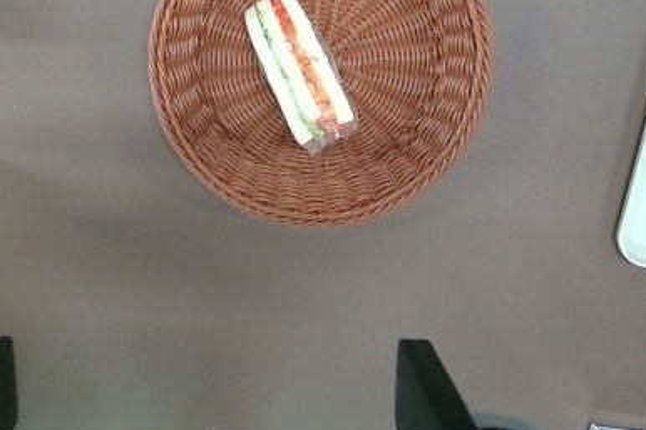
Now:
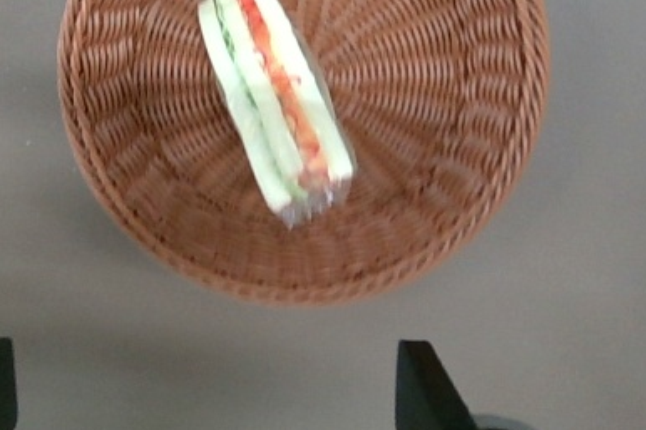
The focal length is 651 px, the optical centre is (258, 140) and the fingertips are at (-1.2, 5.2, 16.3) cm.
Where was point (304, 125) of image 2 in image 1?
[320, 88]
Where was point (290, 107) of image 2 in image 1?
[310, 77]
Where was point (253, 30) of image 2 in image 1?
[284, 27]
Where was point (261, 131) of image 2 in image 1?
[291, 93]
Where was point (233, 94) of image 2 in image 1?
[271, 70]
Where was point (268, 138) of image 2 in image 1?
[296, 98]
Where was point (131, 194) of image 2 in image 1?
[199, 148]
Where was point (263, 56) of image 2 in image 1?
[291, 44]
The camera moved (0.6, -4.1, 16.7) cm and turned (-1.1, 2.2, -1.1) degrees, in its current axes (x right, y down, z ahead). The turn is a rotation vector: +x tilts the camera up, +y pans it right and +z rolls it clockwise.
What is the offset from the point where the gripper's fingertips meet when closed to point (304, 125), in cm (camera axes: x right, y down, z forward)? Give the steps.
In image 1: (320, 88)
Lens distortion: small
Corrected for the turn = (320, 88) rotated by (1.1, -2.2, 1.1) degrees = (296, 77)
Shift in y = 77 - 125 = -48 px
Pixels from centre = 77 - 140 = -63 px
Depth = (focal length * move down - pixels from centre * move ahead) / shift = (651 * (-4.1) - (-63) * 16.7) / (-48) = (-2669.1 - (-1052.1)) / (-48) = -1617 / (-48) = 33.7 cm
Right of the camera = (x - centre x) * depth / focal length = (304 - 258) * 33.7 / 651 = 2.4 cm
Down from the camera = (y - centre y) * depth / focal length = (125 - 140) * 33.7 / 651 = -0.8 cm
From the fingertips = (right, down, depth) - fingertips = (2.4, -0.8, 33.7) - (-1.2, 5.2, 16.3) = (3.6, -6.0, 17.4) cm
Between the fingers? no
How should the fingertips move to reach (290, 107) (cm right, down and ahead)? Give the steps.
In image 1: (310, 77)
Lens distortion: small
Corrected for the turn = (310, 77) rotated by (1.1, -2.2, 1.1) degrees = (286, 65)
Shift in y = 65 - 107 = -42 px
Pixels from centre = 65 - 140 = -75 px
Depth = (focal length * move down - pixels from centre * move ahead) / shift = (651 * (-4.1) - (-75) * 16.7) / (-42) = (-2669.1 - (-1252.5)) / (-42) = -1416.6 / (-42) = 33.7 cm
Right of the camera = (x - centre x) * depth / focal length = (290 - 258) * 33.7 / 651 = 1.7 cm
Down from the camera = (y - centre y) * depth / focal length = (107 - 140) * 33.7 / 651 = -1.7 cm
From the fingertips = (right, down, depth) - fingertips = (1.7, -1.7, 33.7) - (-1.2, 5.2, 16.3) = (2.9, -6.9, 17.4) cm
Between the fingers? no
